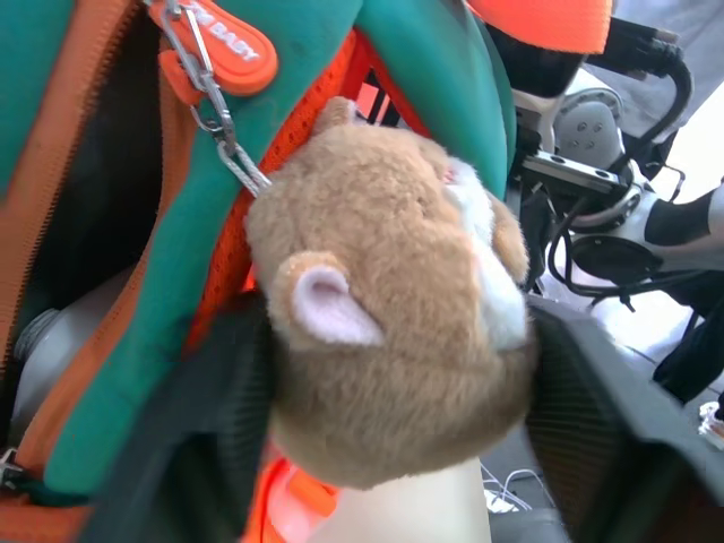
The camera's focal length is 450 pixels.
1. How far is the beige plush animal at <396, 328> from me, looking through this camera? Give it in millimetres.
Its depth is about 70mm.
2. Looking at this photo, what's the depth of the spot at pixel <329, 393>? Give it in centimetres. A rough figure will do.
Roughly 7cm from the viewpoint.
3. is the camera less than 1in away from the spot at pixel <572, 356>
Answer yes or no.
no
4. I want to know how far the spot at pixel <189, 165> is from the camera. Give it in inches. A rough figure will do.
Depth: 3in.
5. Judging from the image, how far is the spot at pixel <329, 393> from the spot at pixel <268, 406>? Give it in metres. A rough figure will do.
Somewhere around 0.01m.
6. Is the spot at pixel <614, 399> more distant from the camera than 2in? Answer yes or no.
yes
